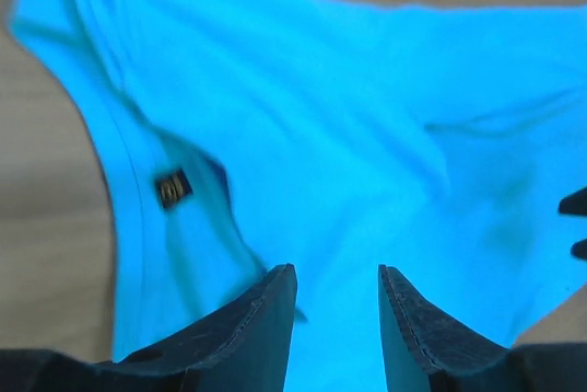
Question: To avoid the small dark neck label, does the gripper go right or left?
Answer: right

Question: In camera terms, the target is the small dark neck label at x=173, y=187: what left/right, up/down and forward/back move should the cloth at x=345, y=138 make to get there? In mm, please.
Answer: left 85 mm, then down 38 mm, then back 66 mm

